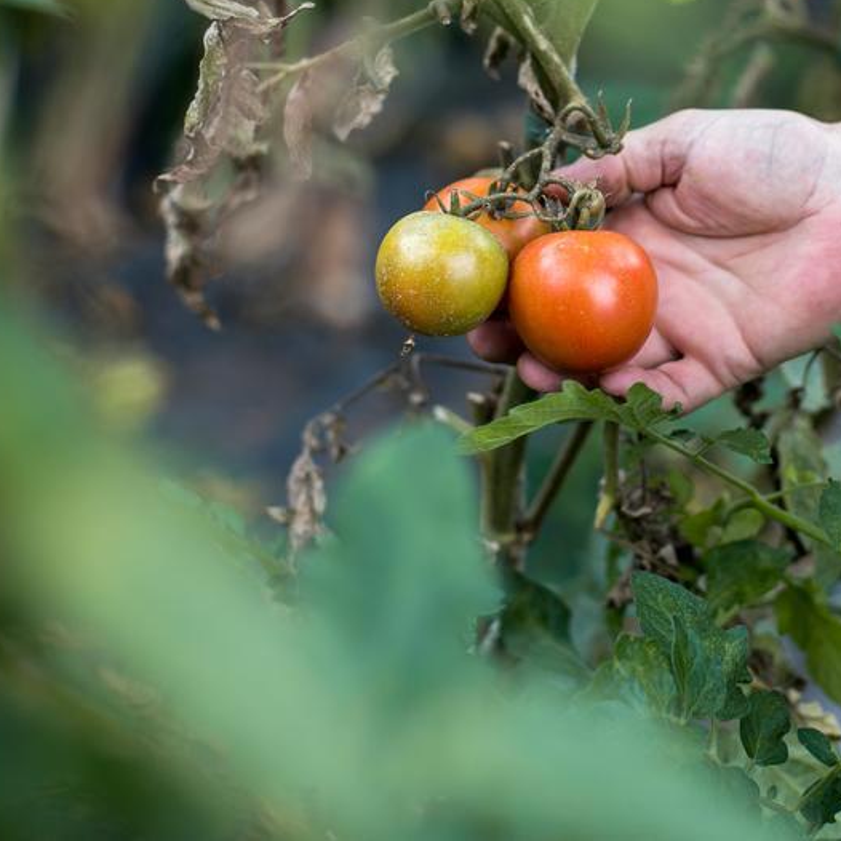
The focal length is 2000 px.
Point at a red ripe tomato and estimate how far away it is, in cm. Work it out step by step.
Location: (582, 299)
Edge pixels: (509, 296), (654, 302)
Apparent size = √((654 - 509)² + (302 - 296)²) = 145 px
Actual size ≈ 6.1 cm
Depth = focal length × actual size / apparent size = 2000 × 6.1 / 145 = 84.1 cm
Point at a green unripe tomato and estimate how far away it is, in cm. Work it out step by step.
Location: (440, 274)
Edge pixels: (378, 256), (502, 290)
Apparent size = √((502 - 378)² + (290 - 256)²) = 129 px
Actual size ≈ 5.4 cm
Depth = focal length × actual size / apparent size = 2000 × 5.4 / 129 = 83.7 cm
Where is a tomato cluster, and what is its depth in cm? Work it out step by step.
Location: (525, 274)
Edge pixels: (381, 243), (653, 315)
Apparent size = √((653 - 381)² + (315 - 243)²) = 281 px
Actual size ≈ 11.8 cm
Depth = focal length × actual size / apparent size = 2000 × 11.8 / 281 = 84.0 cm
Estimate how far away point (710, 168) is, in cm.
93.1
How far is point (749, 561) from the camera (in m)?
0.84
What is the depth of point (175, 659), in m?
0.43
